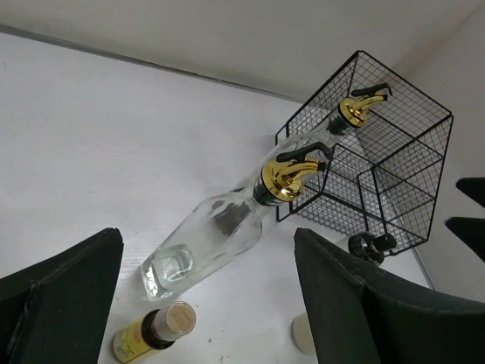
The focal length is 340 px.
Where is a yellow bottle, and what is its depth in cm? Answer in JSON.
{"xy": [155, 332], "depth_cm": 29.9}
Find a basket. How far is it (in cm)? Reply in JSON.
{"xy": [378, 187], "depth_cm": 83.3}
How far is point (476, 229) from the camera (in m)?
0.299
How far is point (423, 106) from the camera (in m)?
0.867
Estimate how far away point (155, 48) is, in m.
0.639
